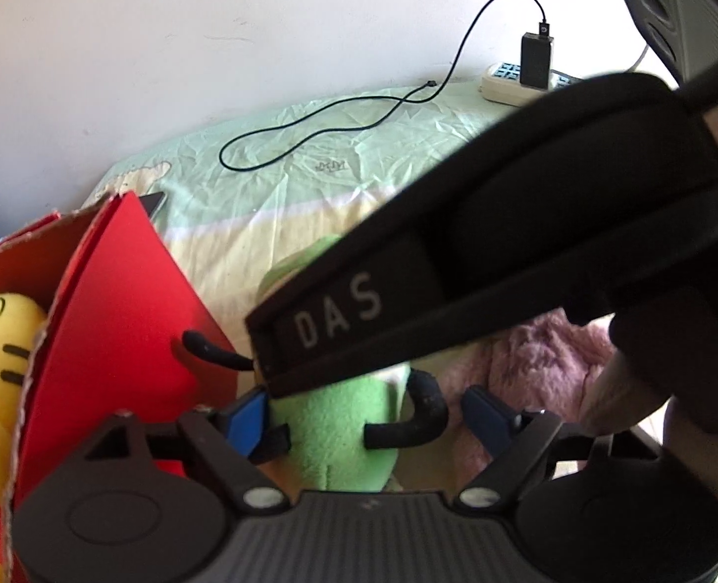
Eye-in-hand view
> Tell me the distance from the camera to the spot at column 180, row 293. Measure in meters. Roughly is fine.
0.15
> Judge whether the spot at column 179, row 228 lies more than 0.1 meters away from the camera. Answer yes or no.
Yes.
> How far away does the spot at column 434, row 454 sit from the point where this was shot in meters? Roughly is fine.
0.17
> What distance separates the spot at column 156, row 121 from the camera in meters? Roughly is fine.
0.45
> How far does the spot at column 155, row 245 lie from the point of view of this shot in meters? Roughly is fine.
0.14
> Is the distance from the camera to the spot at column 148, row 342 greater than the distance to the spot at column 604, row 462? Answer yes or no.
Yes.
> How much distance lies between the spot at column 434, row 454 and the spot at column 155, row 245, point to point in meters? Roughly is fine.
0.16
